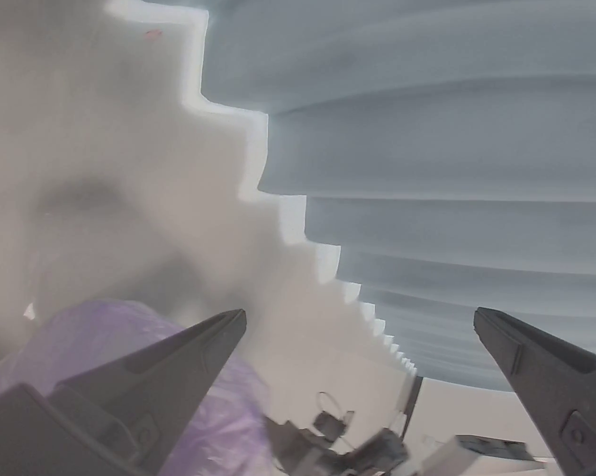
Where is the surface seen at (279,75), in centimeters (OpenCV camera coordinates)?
(-3.0, -19.5, 26.2)

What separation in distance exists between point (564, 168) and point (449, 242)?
0.737ft

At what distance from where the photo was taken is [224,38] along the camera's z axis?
25.6 cm

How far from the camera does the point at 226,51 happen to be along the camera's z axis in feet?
0.85

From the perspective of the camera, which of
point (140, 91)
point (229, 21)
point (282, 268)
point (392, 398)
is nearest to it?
point (229, 21)

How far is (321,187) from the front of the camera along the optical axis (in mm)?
364

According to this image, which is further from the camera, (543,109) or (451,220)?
(451,220)

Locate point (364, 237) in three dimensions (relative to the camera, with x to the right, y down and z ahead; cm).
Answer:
(12.9, 0.1, 47.3)

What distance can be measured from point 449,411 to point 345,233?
2.31 metres

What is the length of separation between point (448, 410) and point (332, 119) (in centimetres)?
253.7

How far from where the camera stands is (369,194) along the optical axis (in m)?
0.32

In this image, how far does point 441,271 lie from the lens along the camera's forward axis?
0.51 metres

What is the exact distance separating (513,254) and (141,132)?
1.969 feet

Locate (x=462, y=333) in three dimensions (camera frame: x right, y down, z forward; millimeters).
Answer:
(587, 386, 768)

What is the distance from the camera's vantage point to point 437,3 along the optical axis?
4.40 inches

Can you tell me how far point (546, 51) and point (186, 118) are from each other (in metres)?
0.49

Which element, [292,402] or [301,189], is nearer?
[301,189]

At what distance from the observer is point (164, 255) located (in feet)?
1.26

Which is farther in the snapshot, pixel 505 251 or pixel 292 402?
pixel 292 402

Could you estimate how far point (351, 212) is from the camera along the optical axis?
0.48 metres

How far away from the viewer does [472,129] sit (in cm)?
22.0

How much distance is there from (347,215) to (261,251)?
0.649 ft

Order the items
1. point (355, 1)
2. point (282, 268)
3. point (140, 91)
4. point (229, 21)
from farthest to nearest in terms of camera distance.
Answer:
1. point (282, 268)
2. point (140, 91)
3. point (229, 21)
4. point (355, 1)
